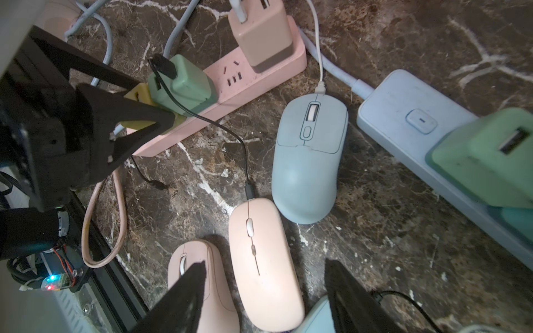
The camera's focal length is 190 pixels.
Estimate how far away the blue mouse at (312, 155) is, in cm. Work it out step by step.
Real size ~ 5.4 cm
Edge pixels: (274, 149), (340, 160)
Size in the image = sqrt((340 - 274)**2 + (160 - 149)**2) = 67 px
Depth = focal length * real size / size in the image = 190 * 5.4 / 67 = 15.3 cm
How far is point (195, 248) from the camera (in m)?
0.19
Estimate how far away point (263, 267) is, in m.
0.16
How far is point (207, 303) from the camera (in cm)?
17.1
